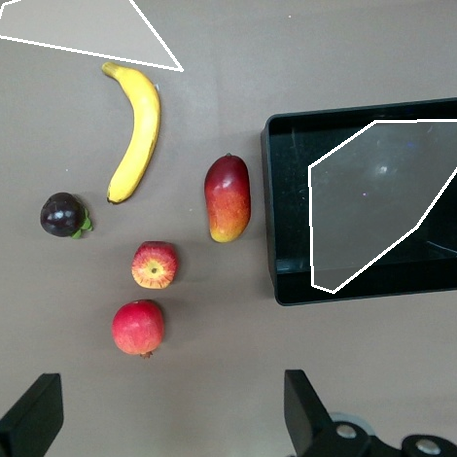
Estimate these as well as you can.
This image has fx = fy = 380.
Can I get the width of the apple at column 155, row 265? That'd be about 0.06 m.
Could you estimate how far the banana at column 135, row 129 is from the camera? About 0.50 m.
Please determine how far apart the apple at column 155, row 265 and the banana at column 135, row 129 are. It's about 0.18 m.
